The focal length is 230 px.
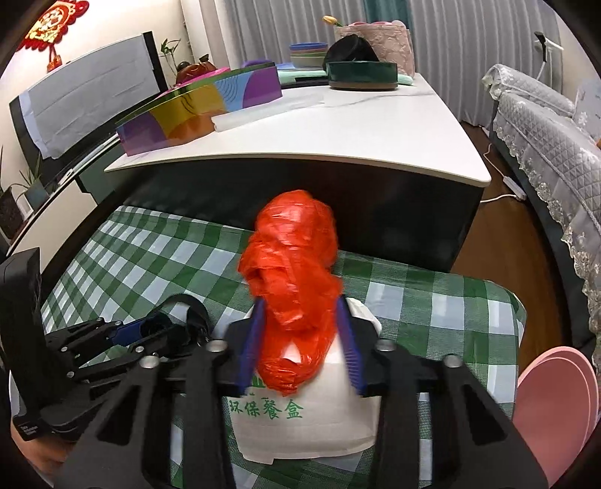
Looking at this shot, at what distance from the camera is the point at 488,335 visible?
0.131 m

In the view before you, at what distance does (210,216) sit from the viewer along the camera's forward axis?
268mm

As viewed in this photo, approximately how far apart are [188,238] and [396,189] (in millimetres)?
249

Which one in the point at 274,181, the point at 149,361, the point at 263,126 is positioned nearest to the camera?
the point at 149,361

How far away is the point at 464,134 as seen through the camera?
16.6cm

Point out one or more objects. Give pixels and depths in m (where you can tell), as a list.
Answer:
- crumpled red plastic bag [293, 271]: 0.120 m
- grey quilted sofa [545, 143]
- white foam meal box [301, 418]: 0.098 m
- dark green round tin [361, 73]: 0.324 m
- white-topped table [338, 143]: 0.163 m
- colourful box [195, 109]: 0.226 m

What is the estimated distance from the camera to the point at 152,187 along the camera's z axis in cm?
28.4

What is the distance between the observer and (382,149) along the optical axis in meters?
0.147

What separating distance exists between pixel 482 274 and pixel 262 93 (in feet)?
2.227

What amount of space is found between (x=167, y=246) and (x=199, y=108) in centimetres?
18.4

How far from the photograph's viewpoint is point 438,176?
12.5 centimetres

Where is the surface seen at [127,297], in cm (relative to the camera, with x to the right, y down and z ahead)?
(-21.1, 6.2, 21.9)

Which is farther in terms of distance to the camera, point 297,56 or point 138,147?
point 297,56

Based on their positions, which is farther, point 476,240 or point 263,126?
point 476,240

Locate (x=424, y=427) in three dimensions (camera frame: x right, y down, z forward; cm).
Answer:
(8.3, 12.2, 10.2)

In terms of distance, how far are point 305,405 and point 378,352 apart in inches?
2.33

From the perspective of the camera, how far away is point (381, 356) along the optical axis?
0.229 ft

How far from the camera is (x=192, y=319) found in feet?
0.542
